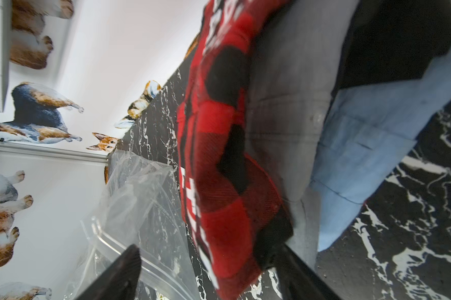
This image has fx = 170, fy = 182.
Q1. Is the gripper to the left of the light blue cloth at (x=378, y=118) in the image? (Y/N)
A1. Y.

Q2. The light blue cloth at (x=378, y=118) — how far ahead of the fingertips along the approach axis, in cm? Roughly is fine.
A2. Approx. 7 cm.

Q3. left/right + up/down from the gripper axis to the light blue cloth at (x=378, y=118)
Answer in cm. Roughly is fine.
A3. Right 13 cm, up 5 cm.

